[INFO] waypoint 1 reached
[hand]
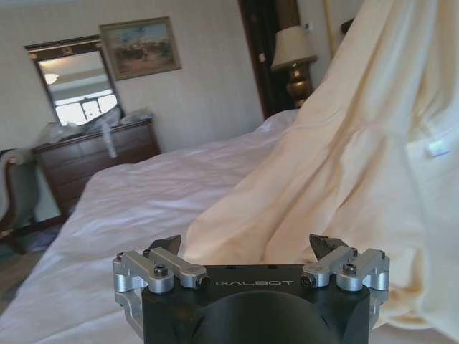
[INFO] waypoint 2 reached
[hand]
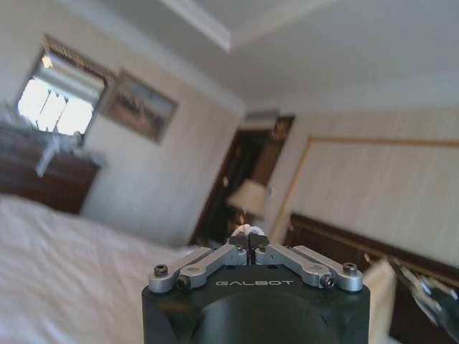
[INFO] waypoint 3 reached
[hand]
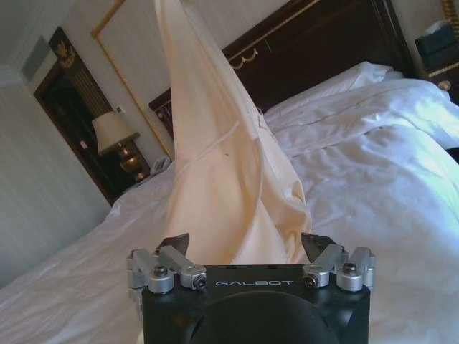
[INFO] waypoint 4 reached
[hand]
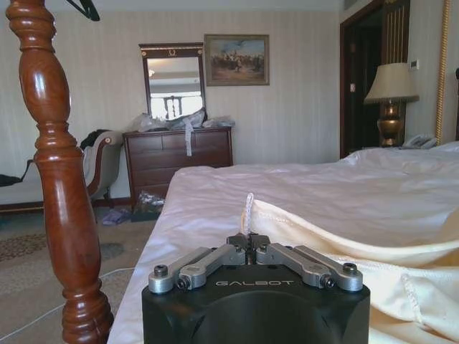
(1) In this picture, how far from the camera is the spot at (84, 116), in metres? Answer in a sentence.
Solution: It's 3.37 m away.
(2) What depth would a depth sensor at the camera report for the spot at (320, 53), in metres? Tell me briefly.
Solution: Close to 3.68 m.
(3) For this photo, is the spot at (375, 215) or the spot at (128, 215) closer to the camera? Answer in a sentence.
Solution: The spot at (375, 215) is closer.
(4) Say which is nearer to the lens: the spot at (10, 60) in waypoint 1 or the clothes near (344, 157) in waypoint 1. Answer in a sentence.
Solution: The clothes near (344, 157) in waypoint 1 is closer to the camera.
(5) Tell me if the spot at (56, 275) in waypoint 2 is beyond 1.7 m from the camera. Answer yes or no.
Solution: no
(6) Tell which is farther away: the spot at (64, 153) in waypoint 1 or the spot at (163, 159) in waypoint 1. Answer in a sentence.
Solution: The spot at (64, 153) in waypoint 1 is the farther one.
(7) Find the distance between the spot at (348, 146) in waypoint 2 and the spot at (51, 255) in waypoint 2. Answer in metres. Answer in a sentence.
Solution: They're about 2.36 m apart.
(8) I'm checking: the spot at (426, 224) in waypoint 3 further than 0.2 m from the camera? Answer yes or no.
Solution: yes
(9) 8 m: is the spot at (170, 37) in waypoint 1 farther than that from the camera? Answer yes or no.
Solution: no
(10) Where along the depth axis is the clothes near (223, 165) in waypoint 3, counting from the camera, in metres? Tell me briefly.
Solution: Estimated at 0.41 m.
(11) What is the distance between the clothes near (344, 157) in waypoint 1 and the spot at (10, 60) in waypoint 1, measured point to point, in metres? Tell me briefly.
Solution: Best guess: 3.77 m.
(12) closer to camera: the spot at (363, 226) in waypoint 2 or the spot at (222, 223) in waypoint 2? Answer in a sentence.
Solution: The spot at (363, 226) in waypoint 2 is the nearer one.
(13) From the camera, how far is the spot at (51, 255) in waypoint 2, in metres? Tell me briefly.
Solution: Looks like 1.01 m.
